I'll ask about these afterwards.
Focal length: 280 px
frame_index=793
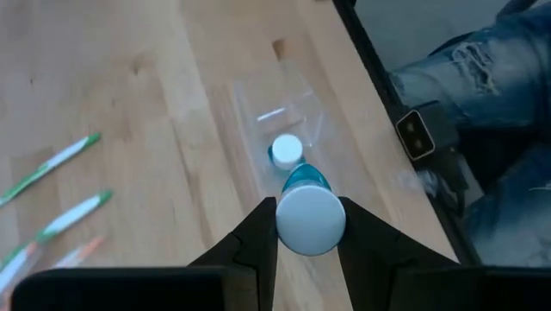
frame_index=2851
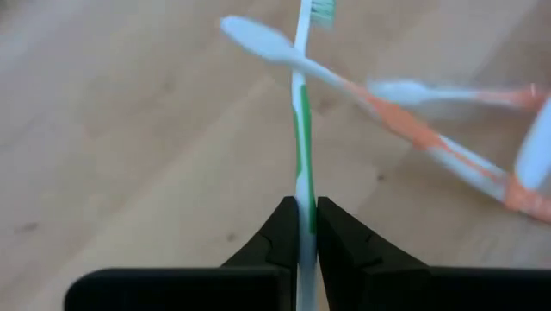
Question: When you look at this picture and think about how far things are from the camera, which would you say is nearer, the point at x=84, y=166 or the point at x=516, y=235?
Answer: point at x=516, y=235

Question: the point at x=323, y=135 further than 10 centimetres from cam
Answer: Yes.

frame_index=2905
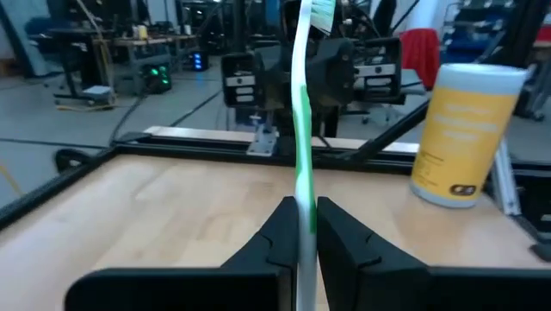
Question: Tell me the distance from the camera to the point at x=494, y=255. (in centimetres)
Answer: 35.6

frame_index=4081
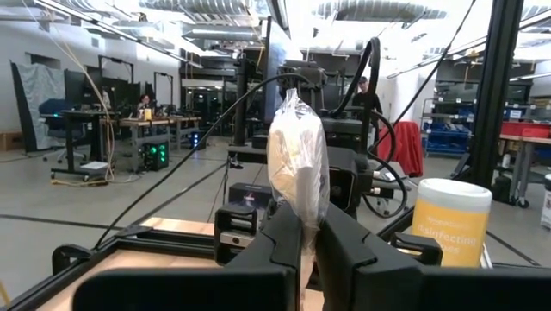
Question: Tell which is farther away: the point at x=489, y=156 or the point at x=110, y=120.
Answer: point at x=110, y=120

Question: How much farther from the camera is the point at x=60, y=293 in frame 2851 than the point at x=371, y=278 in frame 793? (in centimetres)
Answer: 7.6

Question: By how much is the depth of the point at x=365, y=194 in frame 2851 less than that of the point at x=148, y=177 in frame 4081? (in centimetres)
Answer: 421.6

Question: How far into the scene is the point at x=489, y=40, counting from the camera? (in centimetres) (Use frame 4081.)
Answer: 49.1

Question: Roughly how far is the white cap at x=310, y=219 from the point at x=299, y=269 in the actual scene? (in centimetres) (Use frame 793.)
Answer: 20.4

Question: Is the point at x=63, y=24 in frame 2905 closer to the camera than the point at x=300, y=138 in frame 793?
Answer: No.

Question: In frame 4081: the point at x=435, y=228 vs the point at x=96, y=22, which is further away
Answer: point at x=96, y=22

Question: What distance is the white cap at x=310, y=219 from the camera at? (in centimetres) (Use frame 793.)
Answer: 8.8

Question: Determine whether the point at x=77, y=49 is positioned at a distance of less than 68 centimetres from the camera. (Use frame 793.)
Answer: Yes.

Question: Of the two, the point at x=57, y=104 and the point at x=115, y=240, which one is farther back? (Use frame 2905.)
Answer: point at x=57, y=104

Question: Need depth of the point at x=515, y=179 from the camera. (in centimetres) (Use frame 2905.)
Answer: 52.7

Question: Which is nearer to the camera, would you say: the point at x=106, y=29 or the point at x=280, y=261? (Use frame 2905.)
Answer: point at x=280, y=261

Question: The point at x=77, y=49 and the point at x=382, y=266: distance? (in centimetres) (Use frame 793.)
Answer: 42.4

